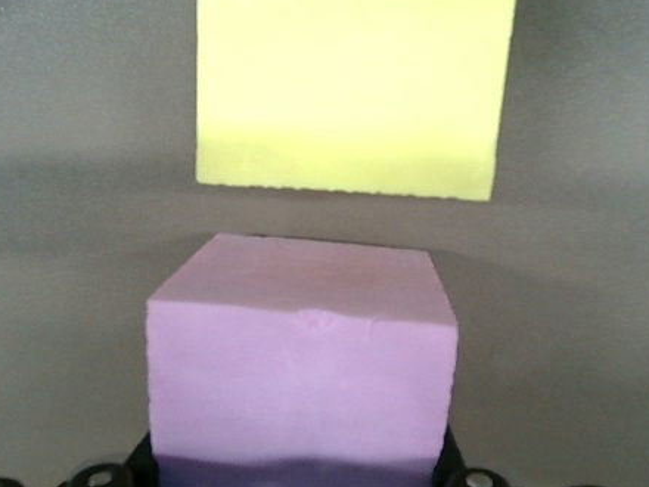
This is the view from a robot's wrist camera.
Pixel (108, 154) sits 174 millimetres from the camera.
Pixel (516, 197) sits 169 millimetres from the camera.
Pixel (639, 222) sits 168 millimetres from the camera.
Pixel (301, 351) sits 115 millimetres from the camera.
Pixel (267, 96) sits 110 millimetres from the camera.
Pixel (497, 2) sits 103 millimetres from the camera.
